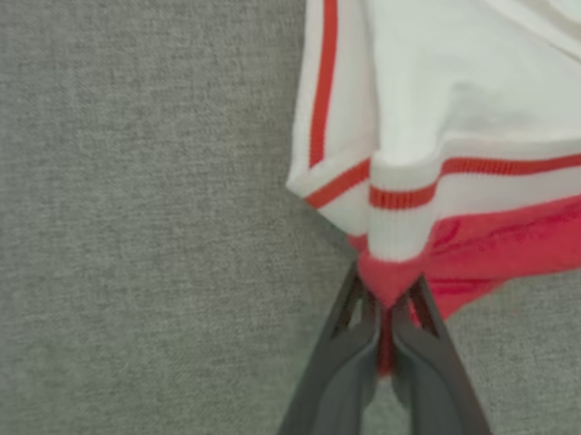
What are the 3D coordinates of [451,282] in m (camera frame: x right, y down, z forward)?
(0.046, 0.018, 0.121)

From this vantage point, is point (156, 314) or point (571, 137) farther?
point (156, 314)

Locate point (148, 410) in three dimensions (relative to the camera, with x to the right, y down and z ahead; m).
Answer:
(-0.037, 0.051, 0.125)

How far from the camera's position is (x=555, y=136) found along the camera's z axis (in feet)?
0.351

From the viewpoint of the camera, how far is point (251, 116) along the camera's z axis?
0.131 meters

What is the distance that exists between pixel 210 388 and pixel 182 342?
0.048 feet

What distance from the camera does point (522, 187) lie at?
10.9cm

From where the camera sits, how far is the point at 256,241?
0.419 feet

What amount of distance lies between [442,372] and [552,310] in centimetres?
7.7

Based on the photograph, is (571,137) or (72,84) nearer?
(571,137)

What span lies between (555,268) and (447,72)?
66mm

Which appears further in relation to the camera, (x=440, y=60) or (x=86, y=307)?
(x=86, y=307)

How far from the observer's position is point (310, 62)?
12.3 centimetres

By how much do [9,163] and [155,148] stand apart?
0.037 meters

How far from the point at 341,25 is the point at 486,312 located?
9.0cm

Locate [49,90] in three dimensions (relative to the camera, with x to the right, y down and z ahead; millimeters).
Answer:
(-63, -34, 134)

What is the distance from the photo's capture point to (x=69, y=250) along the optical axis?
0.129 metres

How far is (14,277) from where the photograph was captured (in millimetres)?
129

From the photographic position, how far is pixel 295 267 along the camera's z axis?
0.127m

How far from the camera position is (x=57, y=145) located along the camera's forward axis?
132 millimetres

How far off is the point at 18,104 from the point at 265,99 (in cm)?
6.5
